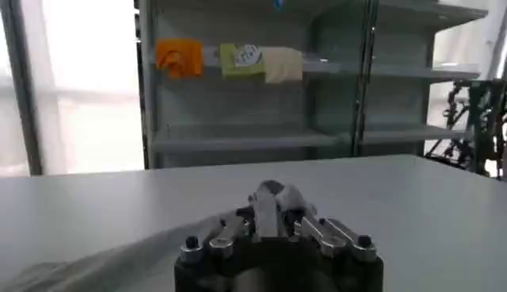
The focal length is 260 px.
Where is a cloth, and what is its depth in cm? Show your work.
Pixel: (178, 51)
Opposite edges: (156, 58), (202, 58)
Apparent span = 202 - 156 = 46 px
True span ≈ 18.0 cm
Distance from the camera = focal length × true span / apparent span = 260 × 18.0 / 46 = 101.7 cm
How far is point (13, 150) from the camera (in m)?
1.502
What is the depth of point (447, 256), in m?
0.314
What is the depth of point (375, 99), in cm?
179.4
